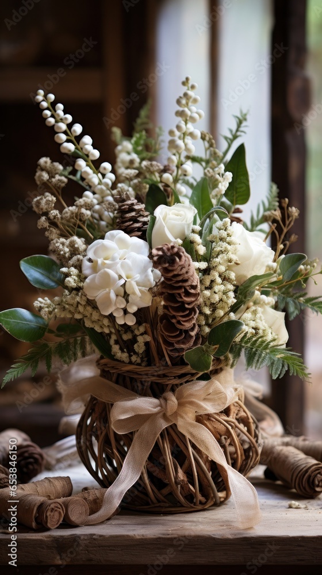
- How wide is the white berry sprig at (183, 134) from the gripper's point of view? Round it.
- 0.03 metres
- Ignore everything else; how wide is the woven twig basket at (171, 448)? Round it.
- 0.18 metres
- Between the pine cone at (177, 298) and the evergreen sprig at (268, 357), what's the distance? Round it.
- 0.11 metres
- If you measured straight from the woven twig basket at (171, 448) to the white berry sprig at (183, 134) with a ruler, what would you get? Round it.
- 0.32 metres
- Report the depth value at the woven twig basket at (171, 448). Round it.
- 0.87 metres
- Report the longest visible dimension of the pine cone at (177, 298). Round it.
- 0.10 metres
